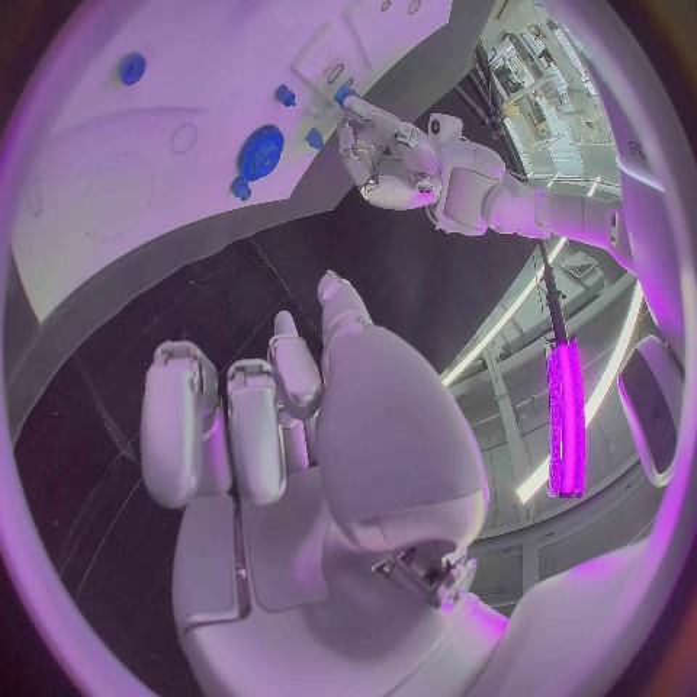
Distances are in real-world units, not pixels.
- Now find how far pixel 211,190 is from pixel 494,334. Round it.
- 301 centimeters.
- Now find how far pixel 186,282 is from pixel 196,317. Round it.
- 11 centimeters.
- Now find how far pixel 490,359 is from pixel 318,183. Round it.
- 299 centimeters.
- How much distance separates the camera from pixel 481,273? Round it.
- 107 centimeters.
